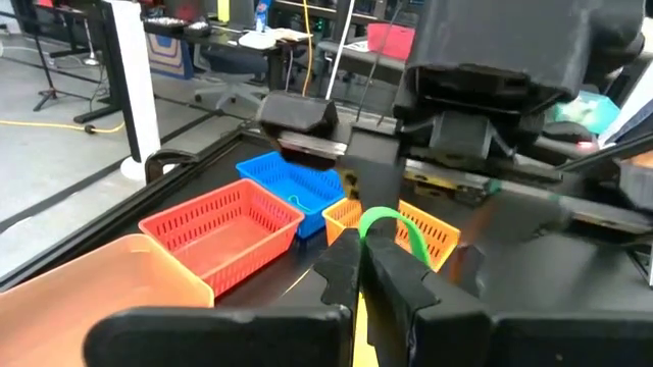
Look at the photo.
Along the viewing direction, how far away is point (540,31) (feet)? Leave out the unit.
0.3
Does the camera see point (457,145) from a shorter distance than point (82,80)?
Yes
From where this photo was taken, how far away is point (79,15) (feet)? Leave out the unit.
6.2
Depth check: which is nearer the camera, point (26,132) or point (74,72)?
point (26,132)
Camera-to-point (32,24) range (feet)? Leave out the unit.
10.6
